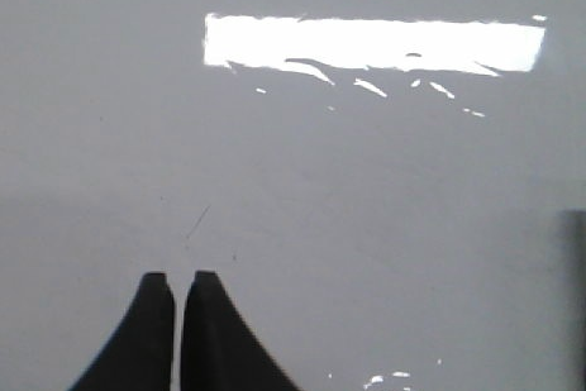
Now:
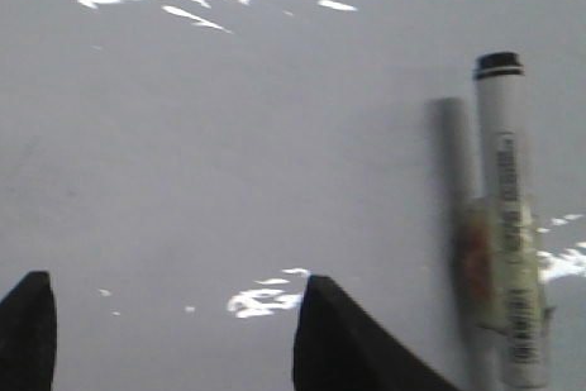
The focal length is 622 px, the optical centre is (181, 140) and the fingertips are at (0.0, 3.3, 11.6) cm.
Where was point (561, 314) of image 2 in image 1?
out of view
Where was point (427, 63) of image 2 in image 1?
[560, 171]
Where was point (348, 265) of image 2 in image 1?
[482, 361]
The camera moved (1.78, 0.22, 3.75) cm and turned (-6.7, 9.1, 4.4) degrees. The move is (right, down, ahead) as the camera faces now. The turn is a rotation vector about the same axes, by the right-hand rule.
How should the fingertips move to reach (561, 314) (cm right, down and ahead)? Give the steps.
In image 1: out of view, so can't triangulate
Estimated depth ≈ 23.5 cm
Right of the camera ≈ 14.2 cm
Down from the camera ≈ 6.5 cm
Offset = (right, down, depth) − fingertips = (14.2, 6.5, 23.5) − (0.0, 3.3, 11.6) = (14.2, 3.2, 11.9) cm
If I closed now, would that point be between the fingertips? no
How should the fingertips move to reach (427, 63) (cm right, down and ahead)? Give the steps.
In image 1: (560, 171)
Lens distortion: small, but the shift is too small to rely on once the turn is undone
Estimated depth ≈ 23.7 cm
Right of the camera = (x − centre x) × depth ÷ focal length = (427 − 181) × 23.7 ÷ 622 = 9.4 cm
Down from the camera = (y − centre y) × depth ÷ focal length = (63 − 140) × 23.7 ÷ 622 = -2.9 cm
Offset = (right, down, depth) − fingertips = (9.4, -2.9, 23.7) − (0.0, 3.3, 11.6) = (9.4, -6.2, 12.1) cm
If I closed now, would that point be between the fingertips? no
